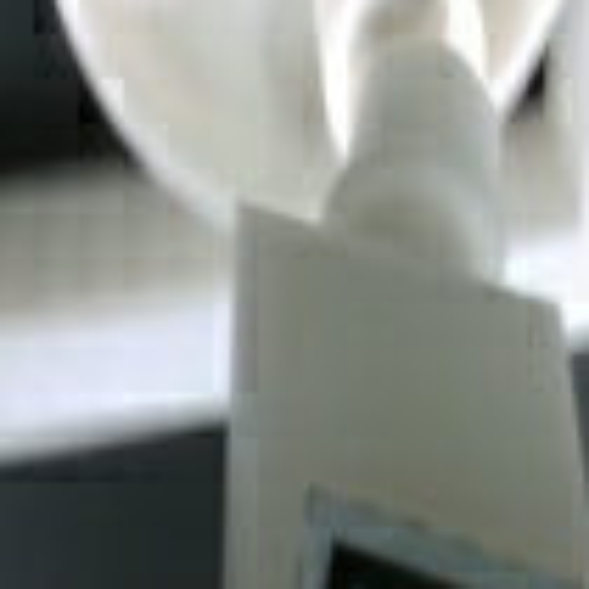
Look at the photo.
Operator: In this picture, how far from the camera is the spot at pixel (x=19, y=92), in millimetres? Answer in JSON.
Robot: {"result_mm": 205}
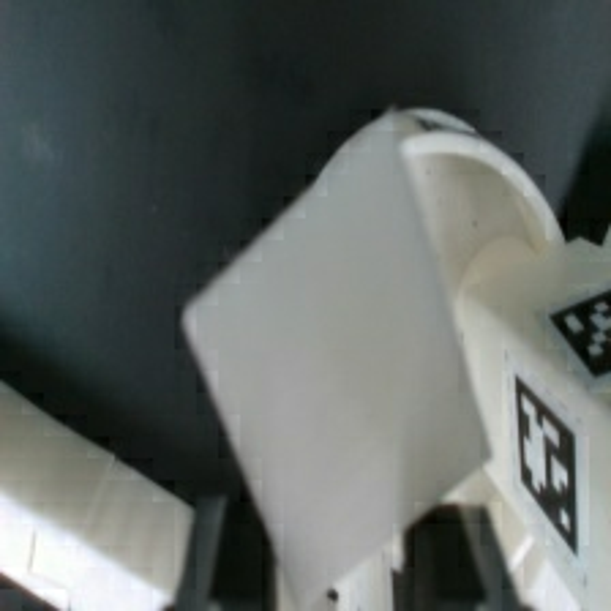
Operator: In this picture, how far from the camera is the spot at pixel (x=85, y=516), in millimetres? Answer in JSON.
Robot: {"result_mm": 163}
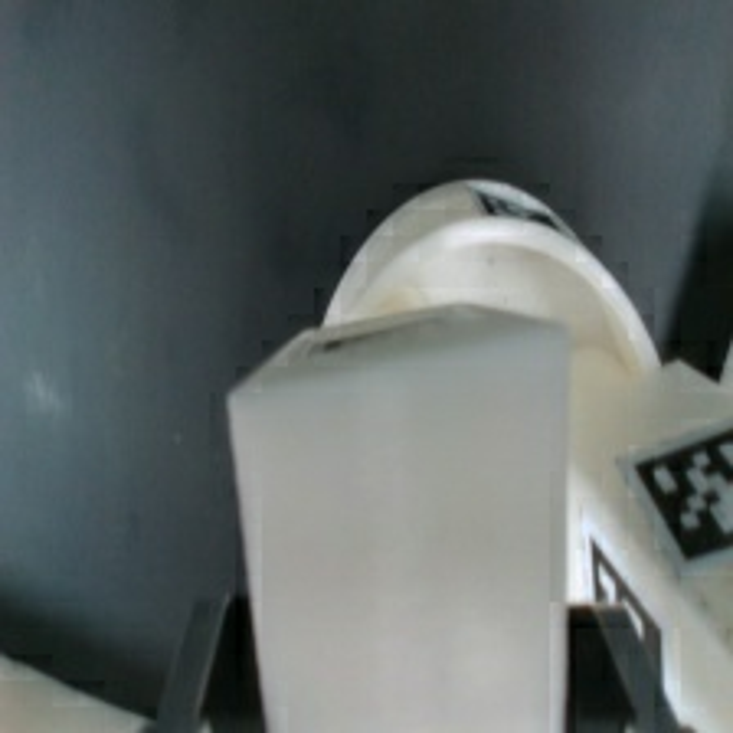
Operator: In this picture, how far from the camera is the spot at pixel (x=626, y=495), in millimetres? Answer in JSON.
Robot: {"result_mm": 110}
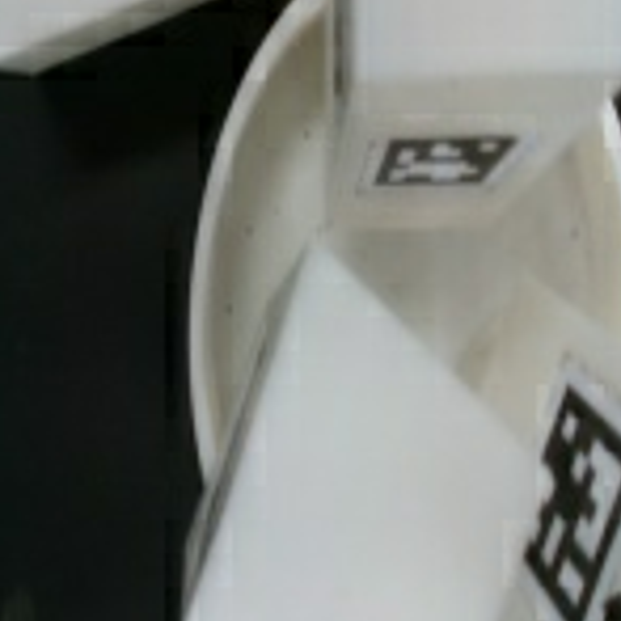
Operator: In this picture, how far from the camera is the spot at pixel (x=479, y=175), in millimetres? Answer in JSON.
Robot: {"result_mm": 122}
